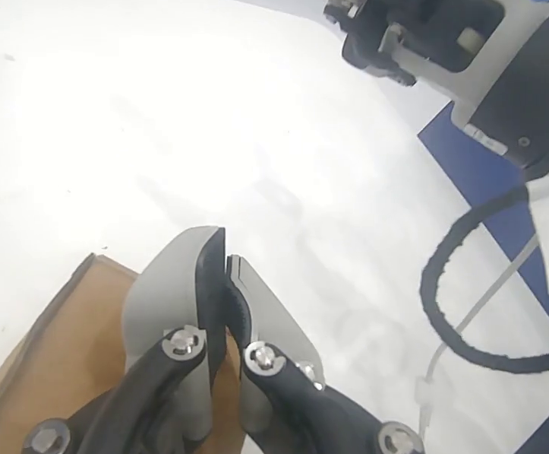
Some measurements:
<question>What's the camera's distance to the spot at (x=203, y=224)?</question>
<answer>I'd say 10.4 inches.</answer>
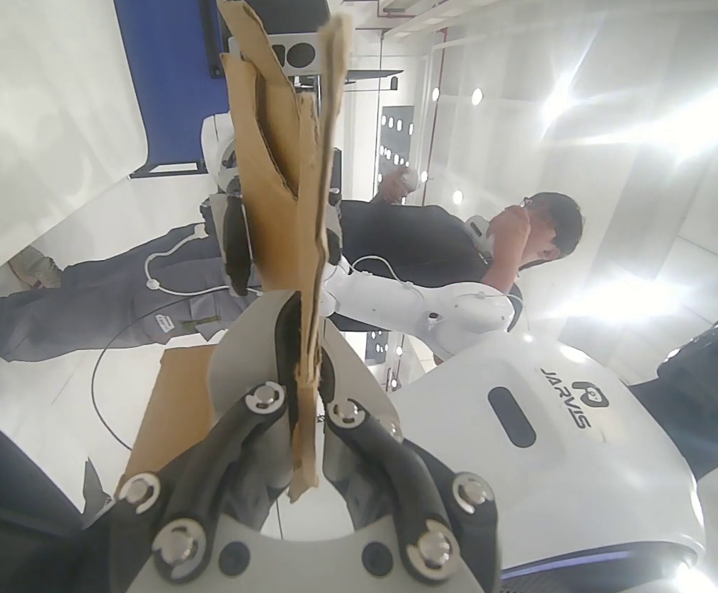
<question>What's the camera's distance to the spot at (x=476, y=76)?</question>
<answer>I'd say 271.4 inches.</answer>
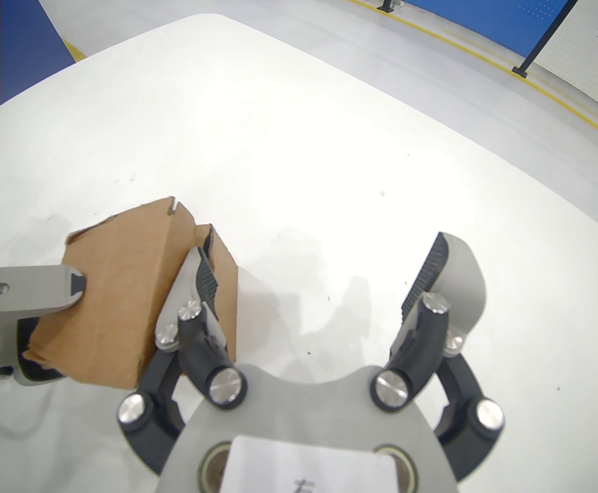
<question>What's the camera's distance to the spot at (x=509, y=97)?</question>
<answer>I'd say 69.2 inches.</answer>
